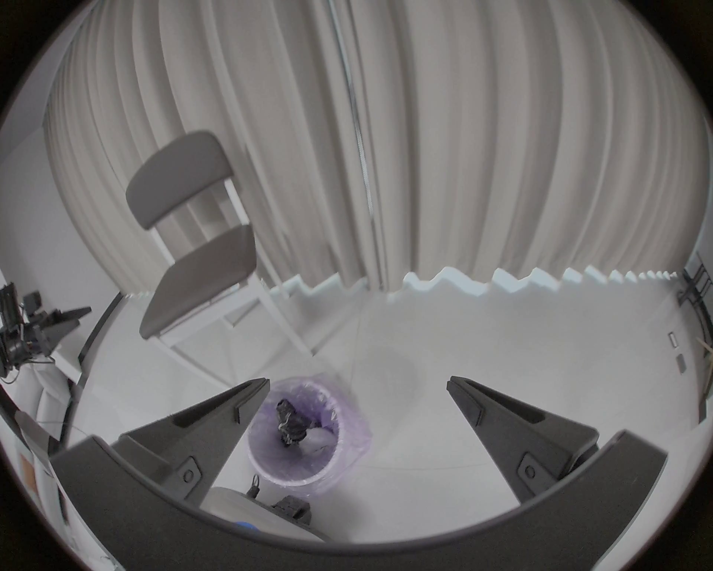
spatial distance pixel (452, 357) to pixel (427, 119) (mm) ... 733
less depth (pixel (427, 119) vs pixel (401, 177)) ... pixel (427, 119)
pixel (359, 423) distance from pixel (202, 201) (mm) ... 1017
pixel (202, 201) z distance from camera (mm) ... 673
distance from camera to pixel (359, 423) (mm) ... 365
